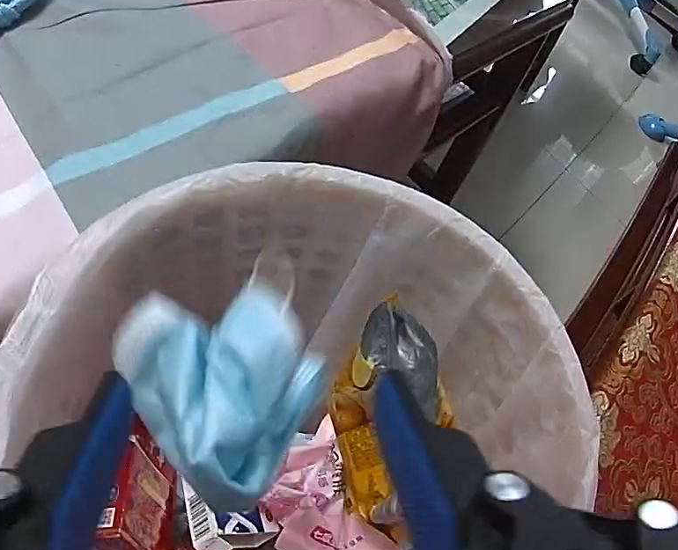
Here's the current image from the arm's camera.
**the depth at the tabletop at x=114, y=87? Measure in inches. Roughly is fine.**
Approx. 12 inches

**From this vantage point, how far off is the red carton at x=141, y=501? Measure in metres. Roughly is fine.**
Approx. 0.28 metres

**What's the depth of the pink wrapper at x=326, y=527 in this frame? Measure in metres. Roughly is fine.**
Approx. 0.29 metres

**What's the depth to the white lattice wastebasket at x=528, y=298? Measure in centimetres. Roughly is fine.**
Approx. 28 centimetres

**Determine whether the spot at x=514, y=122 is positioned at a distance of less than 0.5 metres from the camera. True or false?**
False

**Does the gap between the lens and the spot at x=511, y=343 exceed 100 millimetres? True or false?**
True

